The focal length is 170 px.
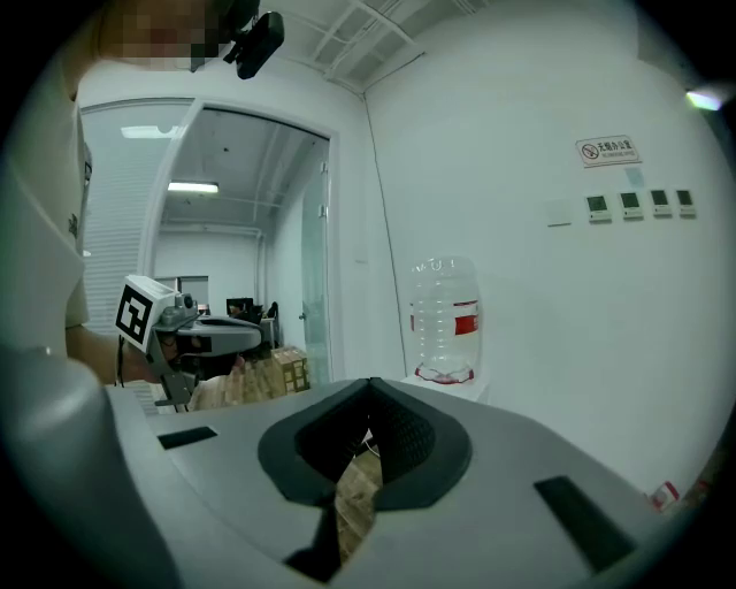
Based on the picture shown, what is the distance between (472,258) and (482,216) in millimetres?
177

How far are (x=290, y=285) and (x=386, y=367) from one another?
2244 millimetres

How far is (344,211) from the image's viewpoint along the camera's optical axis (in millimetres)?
1051

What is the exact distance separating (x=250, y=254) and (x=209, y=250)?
95.6 cm

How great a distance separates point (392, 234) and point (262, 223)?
13.417ft

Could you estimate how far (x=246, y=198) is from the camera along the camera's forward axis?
10.244 feet

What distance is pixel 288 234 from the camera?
2.796 metres

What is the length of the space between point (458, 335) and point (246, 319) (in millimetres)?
3665

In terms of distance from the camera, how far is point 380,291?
106.8 centimetres

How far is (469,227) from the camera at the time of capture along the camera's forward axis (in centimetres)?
64.9

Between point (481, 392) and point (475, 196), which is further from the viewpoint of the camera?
point (475, 196)

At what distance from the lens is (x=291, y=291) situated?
105.90 inches

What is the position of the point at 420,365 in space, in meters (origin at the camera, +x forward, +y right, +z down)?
(0.648, 0.206, 0.279)

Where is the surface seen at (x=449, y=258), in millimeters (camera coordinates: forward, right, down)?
(522, 258, -116)

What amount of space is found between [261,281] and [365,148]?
380.0cm

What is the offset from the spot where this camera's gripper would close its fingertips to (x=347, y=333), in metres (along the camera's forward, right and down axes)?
(0.946, -0.117, 0.183)

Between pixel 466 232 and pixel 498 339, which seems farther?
pixel 466 232

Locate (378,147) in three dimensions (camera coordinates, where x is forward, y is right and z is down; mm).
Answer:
(1020, 76, -1037)

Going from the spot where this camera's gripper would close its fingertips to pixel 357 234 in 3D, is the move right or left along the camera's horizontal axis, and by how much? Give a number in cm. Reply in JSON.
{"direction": "left", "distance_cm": 6.5}

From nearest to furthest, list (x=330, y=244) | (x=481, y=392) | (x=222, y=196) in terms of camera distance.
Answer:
(x=481, y=392) < (x=330, y=244) < (x=222, y=196)

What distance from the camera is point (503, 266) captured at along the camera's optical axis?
1.846ft

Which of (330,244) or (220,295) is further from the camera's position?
(220,295)

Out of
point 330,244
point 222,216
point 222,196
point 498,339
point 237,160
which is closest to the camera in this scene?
point 498,339

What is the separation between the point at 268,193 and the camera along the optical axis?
115.68 inches

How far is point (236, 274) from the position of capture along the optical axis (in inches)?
137.04

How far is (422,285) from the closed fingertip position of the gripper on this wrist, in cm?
50.5

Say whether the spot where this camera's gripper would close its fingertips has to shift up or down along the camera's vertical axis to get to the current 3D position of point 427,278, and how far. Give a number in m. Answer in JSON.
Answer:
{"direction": "up", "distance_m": 0.104}
